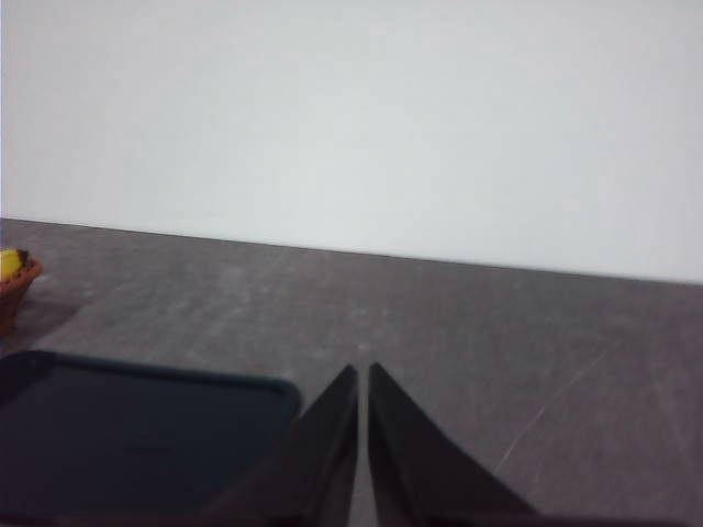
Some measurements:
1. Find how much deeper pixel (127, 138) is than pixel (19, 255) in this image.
241 mm
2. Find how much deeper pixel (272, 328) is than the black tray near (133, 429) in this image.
156 mm
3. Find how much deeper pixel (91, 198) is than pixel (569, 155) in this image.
112 mm
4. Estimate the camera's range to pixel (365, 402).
422 mm
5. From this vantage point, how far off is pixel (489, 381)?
461 mm
